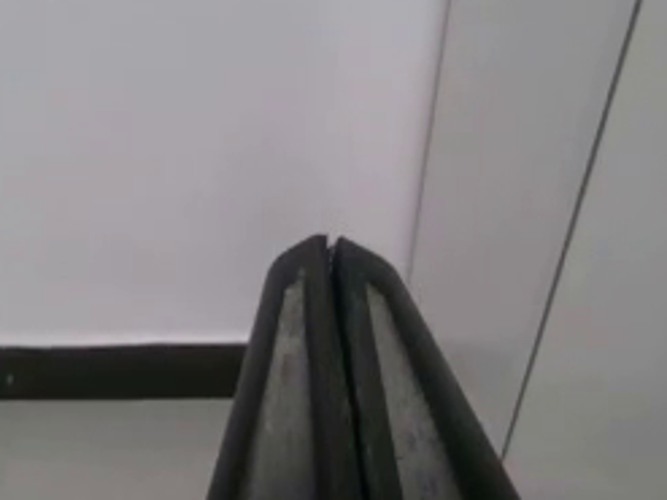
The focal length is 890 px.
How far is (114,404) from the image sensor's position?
97.0cm

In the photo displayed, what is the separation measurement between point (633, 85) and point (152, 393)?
2.156ft

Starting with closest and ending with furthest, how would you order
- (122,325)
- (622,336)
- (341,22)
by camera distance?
(622,336) < (341,22) < (122,325)

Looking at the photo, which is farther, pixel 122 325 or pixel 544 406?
pixel 122 325

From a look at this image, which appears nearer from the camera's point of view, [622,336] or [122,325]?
[622,336]

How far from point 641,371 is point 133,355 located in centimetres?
53.4

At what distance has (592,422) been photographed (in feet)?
2.116

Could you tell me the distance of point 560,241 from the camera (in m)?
0.543

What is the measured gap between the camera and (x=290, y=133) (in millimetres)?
821

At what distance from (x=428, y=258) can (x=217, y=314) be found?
0.803 feet

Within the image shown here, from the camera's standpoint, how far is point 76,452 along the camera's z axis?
36.12 inches

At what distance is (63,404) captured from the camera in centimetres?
96.2

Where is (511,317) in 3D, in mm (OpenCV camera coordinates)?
(121, 47, 623)

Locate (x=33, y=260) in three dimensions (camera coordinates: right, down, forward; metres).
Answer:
(-0.303, 0.011, 0.867)

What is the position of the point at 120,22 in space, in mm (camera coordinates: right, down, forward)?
(-181, -189, 740)

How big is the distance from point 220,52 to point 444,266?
265 millimetres

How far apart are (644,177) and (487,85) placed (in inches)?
6.77

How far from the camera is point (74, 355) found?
0.928 m

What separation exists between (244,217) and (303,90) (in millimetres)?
144

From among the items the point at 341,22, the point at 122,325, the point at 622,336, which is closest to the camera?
the point at 622,336

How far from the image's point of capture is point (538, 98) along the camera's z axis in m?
0.569

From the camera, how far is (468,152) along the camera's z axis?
70.5cm

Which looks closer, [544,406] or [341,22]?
[544,406]
